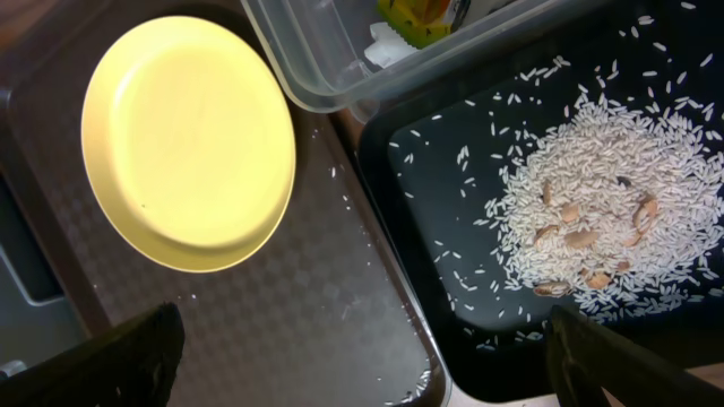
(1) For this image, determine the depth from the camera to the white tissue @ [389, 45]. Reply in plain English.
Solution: Around 0.199 metres.
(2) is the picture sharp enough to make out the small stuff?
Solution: yes, mostly sharp
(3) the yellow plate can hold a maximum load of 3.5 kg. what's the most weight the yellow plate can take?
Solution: it can take up to 3.5 kg.
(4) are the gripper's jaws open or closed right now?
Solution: open, spread wide apart
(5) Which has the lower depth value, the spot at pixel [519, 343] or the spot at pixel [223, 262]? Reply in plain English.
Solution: I'd say the spot at pixel [519, 343].
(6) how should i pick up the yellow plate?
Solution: pinch it by the rim
